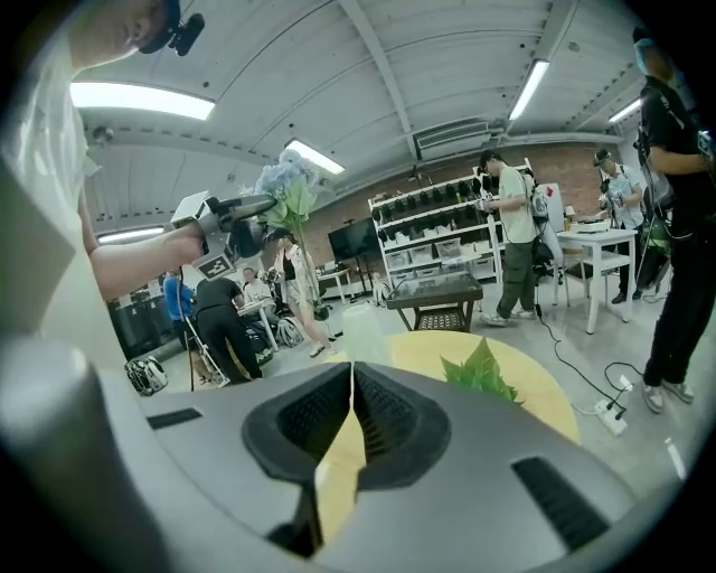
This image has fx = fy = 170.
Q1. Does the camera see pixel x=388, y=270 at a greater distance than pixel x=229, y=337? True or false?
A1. True

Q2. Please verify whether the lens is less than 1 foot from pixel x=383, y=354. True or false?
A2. True

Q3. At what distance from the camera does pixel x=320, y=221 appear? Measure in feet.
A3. 13.9

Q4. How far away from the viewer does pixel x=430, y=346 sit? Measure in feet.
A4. 1.4

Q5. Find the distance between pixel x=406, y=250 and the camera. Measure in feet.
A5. 9.9

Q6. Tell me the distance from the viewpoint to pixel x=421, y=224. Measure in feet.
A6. 9.2

